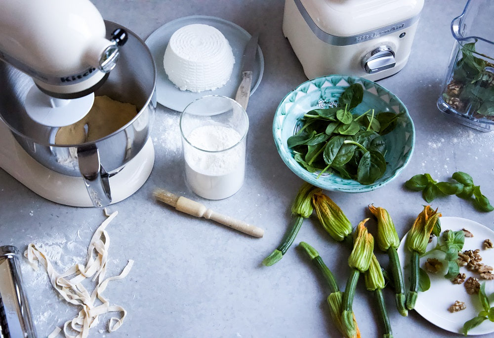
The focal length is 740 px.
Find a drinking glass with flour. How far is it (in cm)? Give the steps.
Position in the image: (214, 146)
Edge pixels: (213, 95), (215, 198)
Span in the image = √((215 - 213)² + (198 - 95)²) = 103 px
Actual span ≈ 15.6 cm
Depth = focal length · actual span / span in the image = 740 · 15.6 / 103 = 112.1 cm
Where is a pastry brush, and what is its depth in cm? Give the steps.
Position in the image: (205, 213)
Edge pixels: (154, 193), (263, 234)
Span in the image = √((263 - 154)² + (234 - 193)²) = 116 px
Actual span ≈ 17.6 cm
Depth = focal length · actual span / span in the image = 740 · 17.6 / 116 = 112.3 cm
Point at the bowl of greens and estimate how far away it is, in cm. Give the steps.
Position in the image: (344, 133)
Edge pixels: (273, 120), (414, 145)
Span in the image = √((414 - 273)² + (145 - 120)²) = 143 px
Actual span ≈ 22.2 cm
Depth = focal length · actual span / span in the image = 740 · 22.2 / 143 = 114.9 cm
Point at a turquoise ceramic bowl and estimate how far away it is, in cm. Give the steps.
Position in the image: (324, 98)
Edge pixels: (276, 112), (414, 144)
Span in the image = √((414 - 276)² + (144 - 112)²) = 142 px
Actual span ≈ 22.4 cm
Depth = focal length · actual span / span in the image = 740 · 22.4 / 142 = 116.7 cm
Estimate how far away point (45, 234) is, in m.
1.11
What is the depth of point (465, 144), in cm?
122.4
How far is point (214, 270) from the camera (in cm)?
109.7
